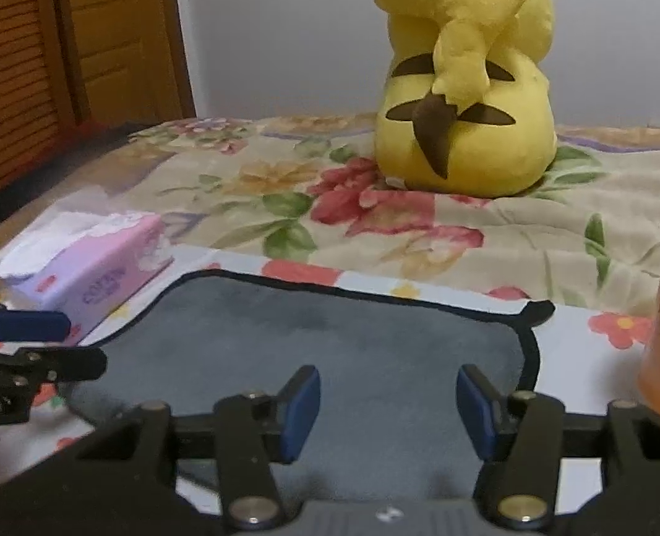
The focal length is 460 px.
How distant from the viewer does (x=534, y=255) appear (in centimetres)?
40.9

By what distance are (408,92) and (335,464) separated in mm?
447

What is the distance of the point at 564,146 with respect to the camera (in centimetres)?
63.9

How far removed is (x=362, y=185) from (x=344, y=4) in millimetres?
1141

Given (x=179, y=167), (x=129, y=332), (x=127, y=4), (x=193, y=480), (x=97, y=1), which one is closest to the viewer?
(x=193, y=480)

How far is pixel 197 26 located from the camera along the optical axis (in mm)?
1699

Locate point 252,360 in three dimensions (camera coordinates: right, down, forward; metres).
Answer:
(-0.052, 0.061, 0.297)

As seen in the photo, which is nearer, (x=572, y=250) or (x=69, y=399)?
(x=69, y=399)

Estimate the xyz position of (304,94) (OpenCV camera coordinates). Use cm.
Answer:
(-11.0, -66.6, 167.8)

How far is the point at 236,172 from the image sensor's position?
2.377 ft

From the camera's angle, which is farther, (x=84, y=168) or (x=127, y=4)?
(x=127, y=4)

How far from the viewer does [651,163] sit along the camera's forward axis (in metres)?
0.549

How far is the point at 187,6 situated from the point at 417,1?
1635 millimetres

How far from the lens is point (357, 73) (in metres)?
1.546

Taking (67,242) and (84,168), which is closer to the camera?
(67,242)

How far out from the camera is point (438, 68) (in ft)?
1.499

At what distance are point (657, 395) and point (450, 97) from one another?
0.369 meters

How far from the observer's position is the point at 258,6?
5.083ft

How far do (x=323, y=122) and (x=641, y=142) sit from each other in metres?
0.596

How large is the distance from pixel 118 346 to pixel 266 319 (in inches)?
4.65

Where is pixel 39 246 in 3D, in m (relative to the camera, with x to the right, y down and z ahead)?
(-0.278, -0.020, 0.372)

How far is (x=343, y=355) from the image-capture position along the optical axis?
293mm

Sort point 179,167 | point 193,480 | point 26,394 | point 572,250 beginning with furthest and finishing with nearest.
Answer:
1. point 179,167
2. point 572,250
3. point 193,480
4. point 26,394
